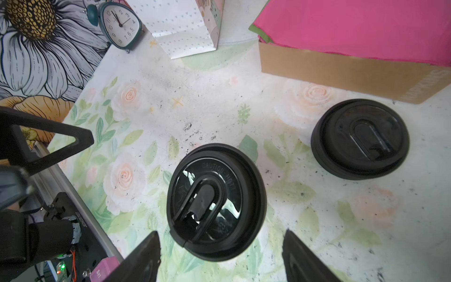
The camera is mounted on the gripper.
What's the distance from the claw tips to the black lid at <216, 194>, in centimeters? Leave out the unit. 3.4
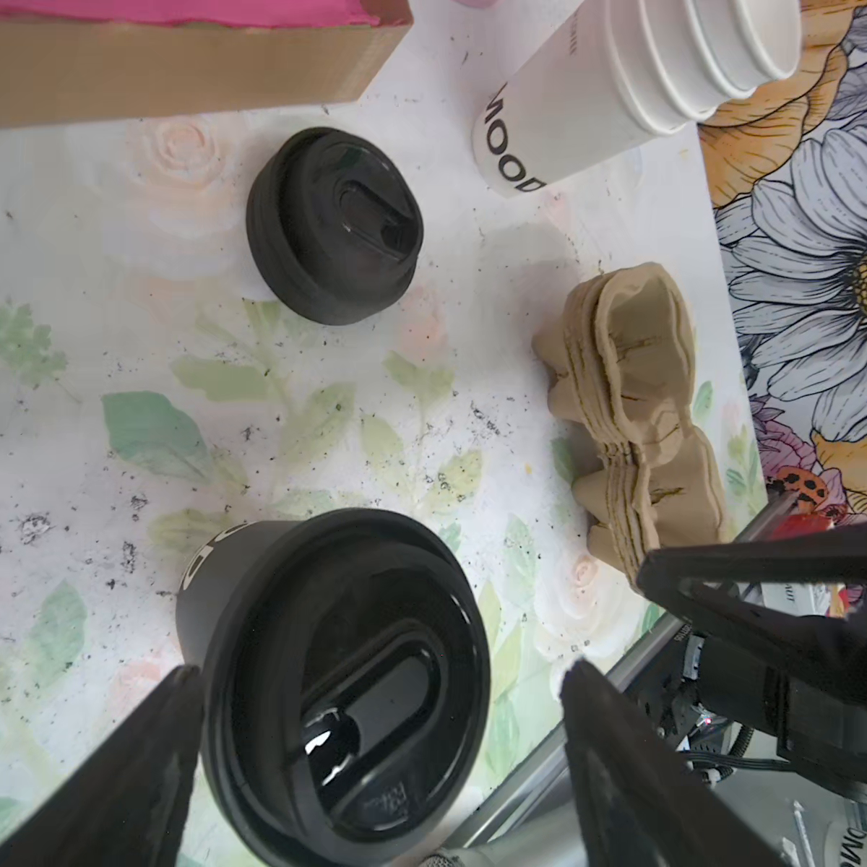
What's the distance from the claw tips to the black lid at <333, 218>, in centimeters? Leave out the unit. 19.3
